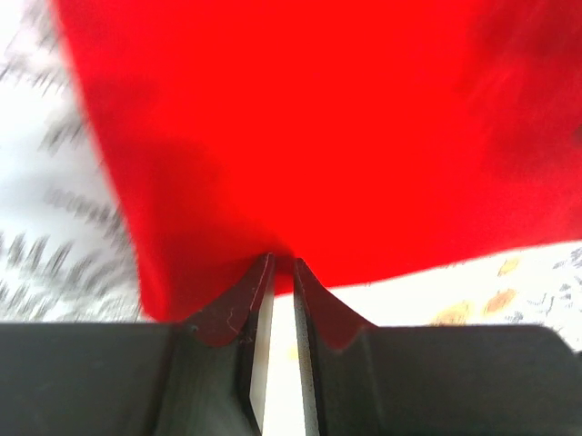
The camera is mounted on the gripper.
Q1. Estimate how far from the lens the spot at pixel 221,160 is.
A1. 12.1 cm from the camera.

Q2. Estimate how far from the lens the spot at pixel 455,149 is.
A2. 14.7 cm from the camera.

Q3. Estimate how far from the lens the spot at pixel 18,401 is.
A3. 2.9 cm from the camera.

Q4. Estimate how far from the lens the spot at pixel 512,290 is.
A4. 24.4 cm from the camera.

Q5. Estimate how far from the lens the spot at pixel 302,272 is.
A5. 12.1 cm from the camera.

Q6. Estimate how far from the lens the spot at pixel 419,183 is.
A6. 15.1 cm from the camera.

